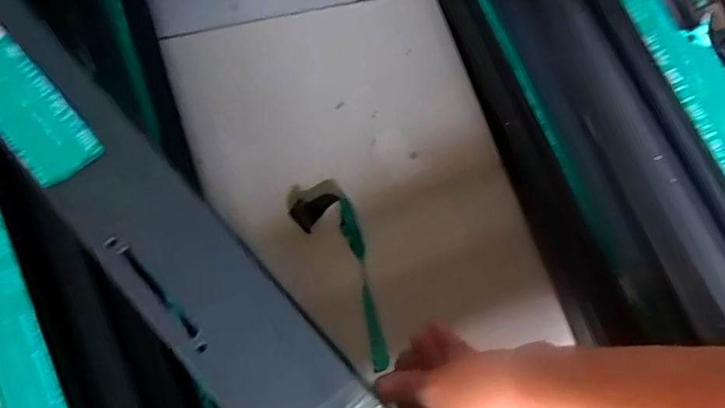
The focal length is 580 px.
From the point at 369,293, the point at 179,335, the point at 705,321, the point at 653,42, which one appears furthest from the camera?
the point at 369,293

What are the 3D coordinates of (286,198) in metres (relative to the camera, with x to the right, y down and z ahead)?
(-0.114, -0.008, 0.873)

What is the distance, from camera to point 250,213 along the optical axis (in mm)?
858

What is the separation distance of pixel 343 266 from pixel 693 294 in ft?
1.505

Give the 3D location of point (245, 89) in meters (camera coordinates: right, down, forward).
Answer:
(-0.189, -0.185, 0.934)

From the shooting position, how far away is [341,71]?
94.0 centimetres

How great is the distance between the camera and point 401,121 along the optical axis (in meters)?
0.918

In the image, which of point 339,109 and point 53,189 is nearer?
point 53,189

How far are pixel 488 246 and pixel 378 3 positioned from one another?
441 mm

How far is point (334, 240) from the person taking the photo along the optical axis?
2.848ft

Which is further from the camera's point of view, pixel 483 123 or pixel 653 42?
pixel 483 123

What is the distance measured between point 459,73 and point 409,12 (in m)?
0.139

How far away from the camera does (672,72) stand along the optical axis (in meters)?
0.441

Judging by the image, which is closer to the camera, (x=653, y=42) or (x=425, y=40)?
(x=653, y=42)

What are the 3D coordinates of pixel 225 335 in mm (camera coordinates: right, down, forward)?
(-81, 77, 342)

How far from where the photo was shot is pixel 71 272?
505 millimetres

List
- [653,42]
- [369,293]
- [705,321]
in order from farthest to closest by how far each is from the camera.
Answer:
[369,293] → [705,321] → [653,42]

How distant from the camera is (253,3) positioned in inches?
37.93

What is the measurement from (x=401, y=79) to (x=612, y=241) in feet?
1.432

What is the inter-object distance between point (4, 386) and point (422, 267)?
1.865ft

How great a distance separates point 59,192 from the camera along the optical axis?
0.356m

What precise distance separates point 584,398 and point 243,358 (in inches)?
7.36

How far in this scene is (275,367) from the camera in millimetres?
339
